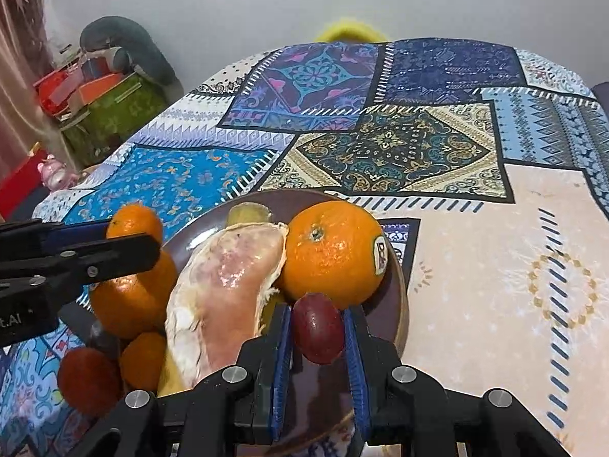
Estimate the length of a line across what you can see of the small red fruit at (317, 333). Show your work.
True size ≈ 2.7 cm
Edges: (312, 293), (322, 364)
Size in the image = √((322 - 312)² + (364 - 293)²) = 72 px
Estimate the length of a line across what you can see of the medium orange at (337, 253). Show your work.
True size ≈ 5.3 cm
Edges: (286, 246), (387, 261)
Size in the image = √((387 - 286)² + (261 - 246)²) = 102 px
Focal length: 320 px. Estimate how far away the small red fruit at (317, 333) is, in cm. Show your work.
Distance = focal length · true size / size in the image = 320 · 2.7 / 72 = 12.0 cm
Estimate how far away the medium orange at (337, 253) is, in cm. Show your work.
Distance = focal length · true size / size in the image = 320 · 5.3 / 102 = 16.6 cm
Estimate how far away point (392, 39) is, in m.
1.008
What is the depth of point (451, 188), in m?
0.241
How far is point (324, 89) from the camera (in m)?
0.431
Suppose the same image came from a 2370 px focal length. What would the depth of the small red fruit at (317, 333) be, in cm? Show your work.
Distance = focal length · true size / size in the image = 2370 · 2.7 / 72 = 88.9 cm
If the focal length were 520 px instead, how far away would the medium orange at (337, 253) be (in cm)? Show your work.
Distance = focal length · true size / size in the image = 520 · 5.3 / 102 = 27.0 cm
